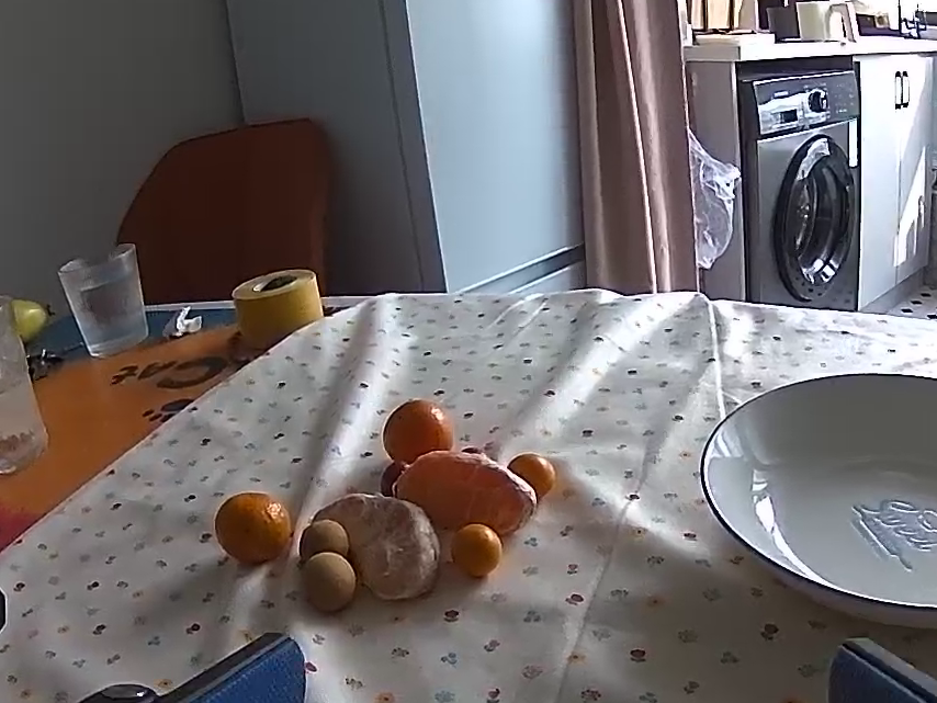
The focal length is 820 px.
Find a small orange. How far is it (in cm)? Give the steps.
Location: (256, 526)
Endpoints: (253, 492), (253, 563)
Size in the image = 563 - 492 = 71 px
Real size ≈ 3.6 cm
Depth = focal length · real size / size in the image = 820 · 3.6 / 71 = 41.6 cm
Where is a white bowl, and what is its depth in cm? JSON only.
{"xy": [921, 501], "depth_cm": 39.5}
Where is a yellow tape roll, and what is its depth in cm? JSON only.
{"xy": [274, 304], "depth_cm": 68.5}
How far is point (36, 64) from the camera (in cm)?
107.0
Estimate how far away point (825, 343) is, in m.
0.590
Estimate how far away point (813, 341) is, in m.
0.597
